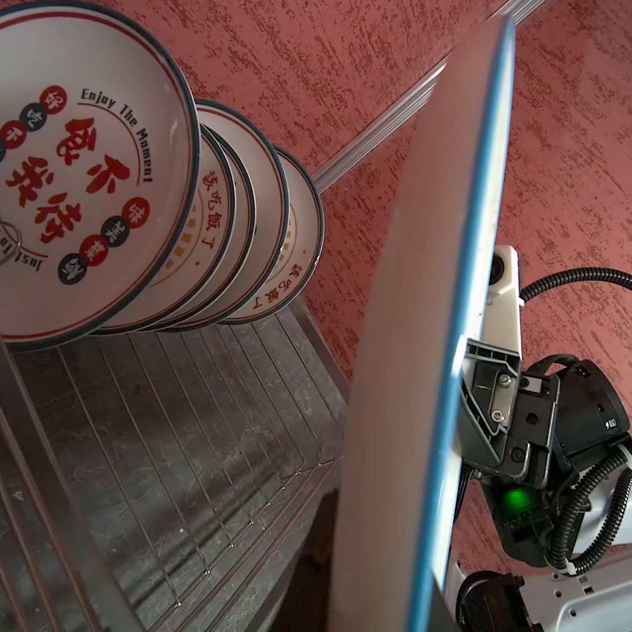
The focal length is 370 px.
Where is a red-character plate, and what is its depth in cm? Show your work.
Pixel: (66, 89)
Edges: (8, 9), (131, 300)
Apparent span = sqrt((131 - 8)^2 + (300 - 9)^2) = 316 px
Real span: about 19.3 cm
Distance = focal length * real span / apparent span = 370 * 19.3 / 316 = 22.6 cm
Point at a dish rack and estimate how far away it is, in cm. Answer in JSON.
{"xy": [92, 484], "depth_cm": 25.6}
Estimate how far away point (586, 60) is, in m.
0.747
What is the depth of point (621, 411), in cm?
26.9
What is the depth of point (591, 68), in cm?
74.2
